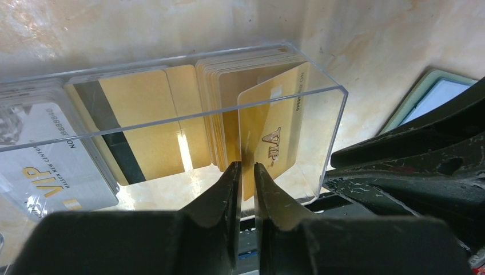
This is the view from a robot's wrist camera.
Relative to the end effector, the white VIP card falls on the left.
